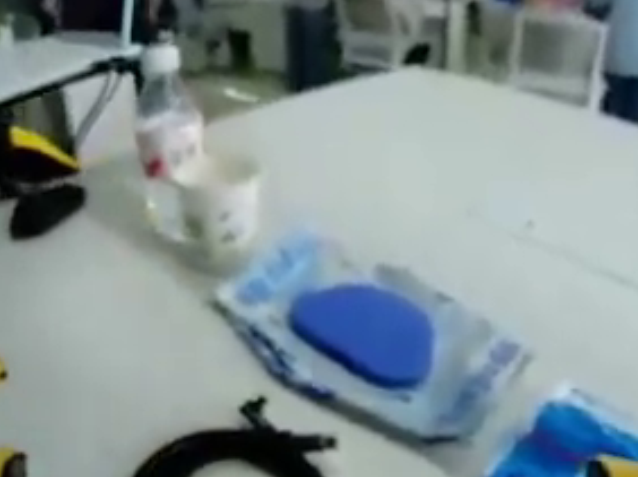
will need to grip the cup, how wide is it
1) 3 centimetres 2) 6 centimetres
2
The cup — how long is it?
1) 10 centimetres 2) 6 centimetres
1
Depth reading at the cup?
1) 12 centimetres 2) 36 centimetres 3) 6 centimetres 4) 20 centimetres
2
